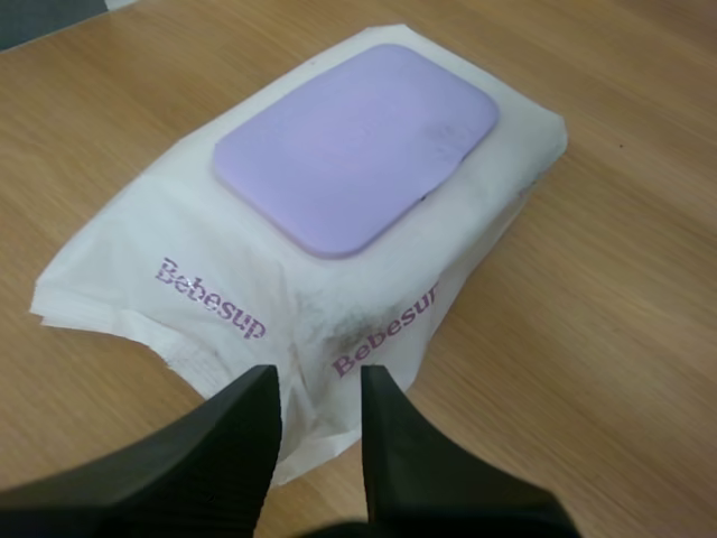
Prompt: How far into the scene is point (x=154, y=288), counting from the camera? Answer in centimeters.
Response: 15.1

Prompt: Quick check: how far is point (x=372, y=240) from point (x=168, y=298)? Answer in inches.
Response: 2.9

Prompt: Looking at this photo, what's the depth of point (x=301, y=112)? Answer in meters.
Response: 0.156

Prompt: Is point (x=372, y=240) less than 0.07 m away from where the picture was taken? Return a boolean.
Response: false

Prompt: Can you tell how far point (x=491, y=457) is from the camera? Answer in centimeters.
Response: 18.2

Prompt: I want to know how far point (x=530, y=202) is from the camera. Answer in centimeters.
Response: 25.8

